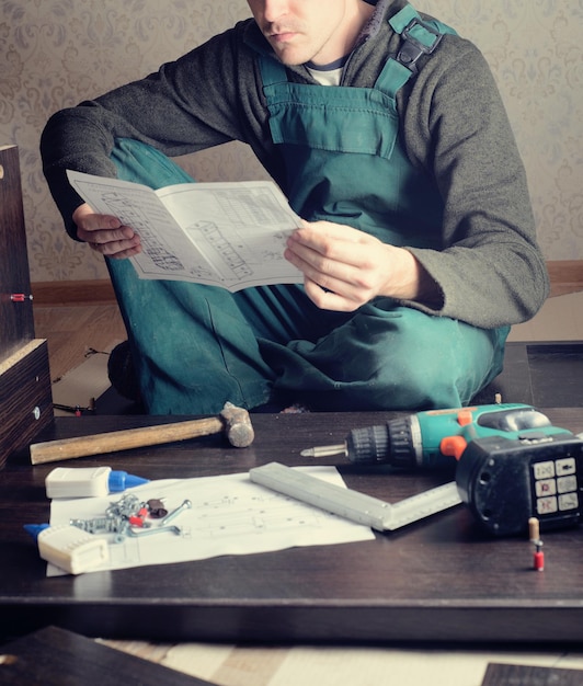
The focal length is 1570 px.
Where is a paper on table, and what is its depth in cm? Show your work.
Position in the image: (218, 519)
Edges: (52, 524), (369, 528)
Apparent size = sqrt((369 - 52)^2 + (528 - 524)^2) = 317 px
Physical size ≈ 27.7 cm
Distance = focal length * physical size / apparent size = 1570 * 27.7 / 317 = 137.2 cm
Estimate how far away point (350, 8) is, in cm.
196.6
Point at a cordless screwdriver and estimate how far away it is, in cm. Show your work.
Position in the image: (486, 460)
Edges: (304, 452), (582, 484)
Apparent size = sqrt((582 - 304)^2 + (484 - 452)^2) = 280 px
Physical size ≈ 23.7 cm
Distance = focal length * physical size / apparent size = 1570 * 23.7 / 280 = 132.9 cm
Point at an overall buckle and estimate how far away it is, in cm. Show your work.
Position in the image: (416, 45)
Edges: (403, 66), (429, 25)
Apparent size = sqrt((429 - 403)^2 + (66 - 25)^2) = 49 px
Physical size ≈ 5.8 cm
Distance = focal length * physical size / apparent size = 1570 * 5.8 / 49 = 185.8 cm
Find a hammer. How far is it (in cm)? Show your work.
Position in the image: (149, 437)
Edges: (31, 453), (250, 422)
Apparent size = sqrt((250 - 31)^2 + (453 - 422)^2) = 221 px
Physical size ≈ 22.0 cm
Distance = focal length * physical size / apparent size = 1570 * 22.0 / 221 = 156.3 cm
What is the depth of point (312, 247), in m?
1.578
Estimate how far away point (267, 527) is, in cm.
136.1
